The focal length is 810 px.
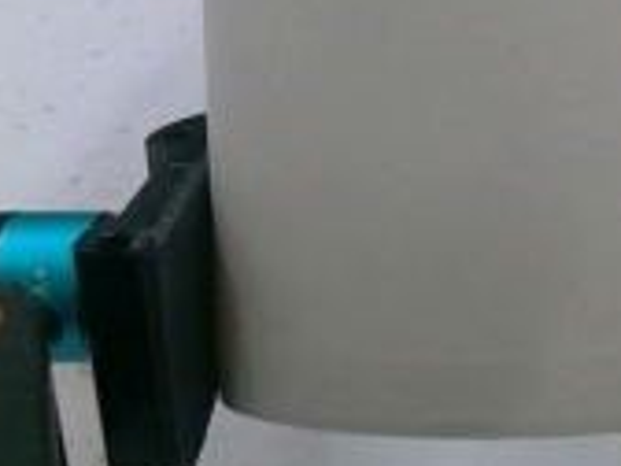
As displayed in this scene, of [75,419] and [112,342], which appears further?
[75,419]

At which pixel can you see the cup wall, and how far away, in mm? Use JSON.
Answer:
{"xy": [482, 68], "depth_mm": 61}

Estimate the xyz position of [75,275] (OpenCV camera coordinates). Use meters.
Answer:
(-0.022, 0.004, 0.078)

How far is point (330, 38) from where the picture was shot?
2.55 inches

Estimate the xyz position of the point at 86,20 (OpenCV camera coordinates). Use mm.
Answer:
(-102, -98, 375)

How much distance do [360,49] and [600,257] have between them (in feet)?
0.085

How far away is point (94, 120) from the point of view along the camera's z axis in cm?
32.4

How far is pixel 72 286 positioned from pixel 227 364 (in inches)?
0.64

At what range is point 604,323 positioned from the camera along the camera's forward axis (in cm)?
6.5

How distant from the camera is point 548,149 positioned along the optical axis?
0.062m

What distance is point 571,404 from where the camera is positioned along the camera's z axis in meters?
0.066

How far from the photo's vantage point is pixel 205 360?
81 millimetres

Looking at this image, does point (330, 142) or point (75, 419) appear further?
point (75, 419)

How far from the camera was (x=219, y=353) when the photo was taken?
8.3 centimetres

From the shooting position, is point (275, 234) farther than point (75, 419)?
No

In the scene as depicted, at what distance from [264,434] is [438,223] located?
0.575 ft

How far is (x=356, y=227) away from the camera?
68 millimetres
